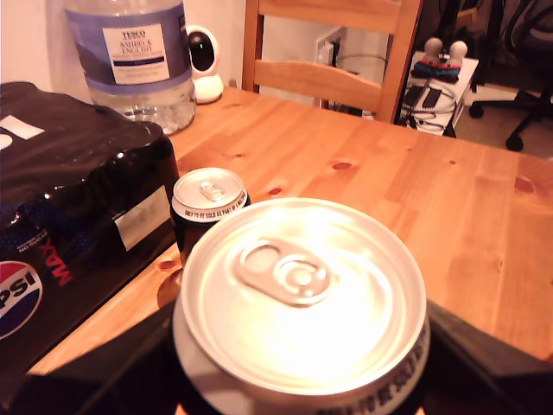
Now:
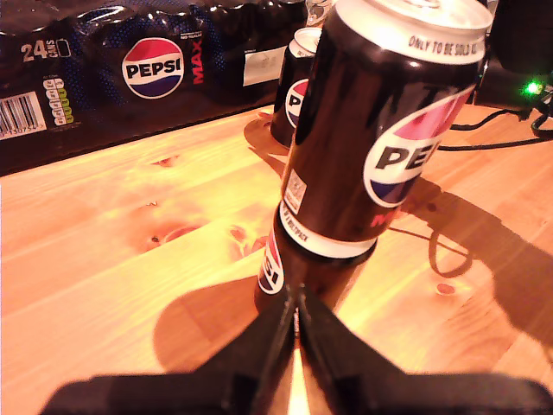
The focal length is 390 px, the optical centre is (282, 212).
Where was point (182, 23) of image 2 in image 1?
[15, 234]
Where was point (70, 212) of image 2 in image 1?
out of view
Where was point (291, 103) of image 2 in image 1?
hidden
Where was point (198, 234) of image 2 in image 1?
out of view
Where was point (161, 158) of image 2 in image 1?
hidden
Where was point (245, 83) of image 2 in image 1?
[128, 247]
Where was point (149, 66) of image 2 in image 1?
out of view
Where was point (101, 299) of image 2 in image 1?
out of view
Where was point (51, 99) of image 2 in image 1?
out of view
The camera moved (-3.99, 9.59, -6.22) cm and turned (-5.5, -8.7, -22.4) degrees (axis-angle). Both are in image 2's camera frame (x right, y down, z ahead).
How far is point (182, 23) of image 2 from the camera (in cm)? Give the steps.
Match in image 1: (15, 234)
Lens distortion: small
With the camera's turn undone = (15, 234) rotated by (5.5, 8.7, 22.4) degrees = (108, 112)
Disparity in y = 112 − 23 = 89 px
Pixels from centre = 112 − 212 = -100 px
Depth = (focal length × move down − pixels from centre × move ahead) ÷ disparity = (390 × 9.59 − (-100) × (-6.22)) ÷ 89 = (3740.1 − 622) ÷ 89 = 3118.1 ÷ 89 = 35.0 cm
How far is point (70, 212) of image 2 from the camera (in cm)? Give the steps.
Match in image 1: out of view, so can't triangulate
Depth by eye ≈ 32.8 cm
